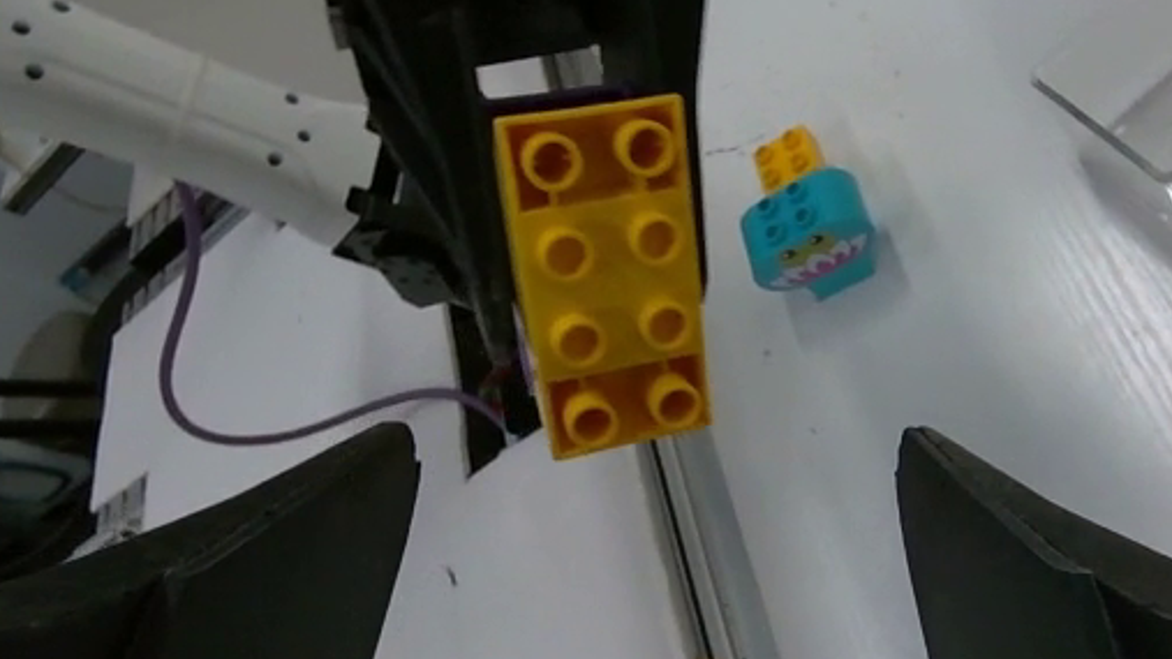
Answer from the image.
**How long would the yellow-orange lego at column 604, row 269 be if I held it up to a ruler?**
2.4 inches

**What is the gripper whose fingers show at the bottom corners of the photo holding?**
It doesn't appear to be holding anything, as its two dark fingers are spread apart.

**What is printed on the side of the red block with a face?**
The block with a face is teal blue, not red, and it shows eyes and a toothy mouth.

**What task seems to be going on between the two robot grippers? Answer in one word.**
Handover

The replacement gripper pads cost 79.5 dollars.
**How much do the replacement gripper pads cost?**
The replacement gripper pads cost 79.5 dollars.

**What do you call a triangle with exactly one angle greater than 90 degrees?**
An obtuse triangle

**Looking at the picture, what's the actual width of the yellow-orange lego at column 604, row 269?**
1.3 inches

